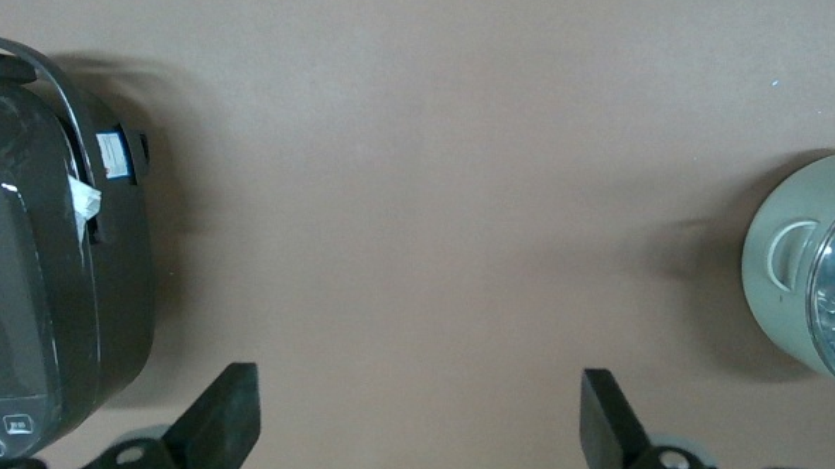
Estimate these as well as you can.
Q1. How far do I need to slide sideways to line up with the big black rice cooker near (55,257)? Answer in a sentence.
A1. The left/right gap between the gripper fingers and the big black rice cooker near (55,257) measures 32.9 cm to the left.

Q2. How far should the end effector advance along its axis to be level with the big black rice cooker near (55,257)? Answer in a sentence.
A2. Only counting the approach direction, the big black rice cooker near (55,257) is forward of the fingertip plane by 29.4 cm.

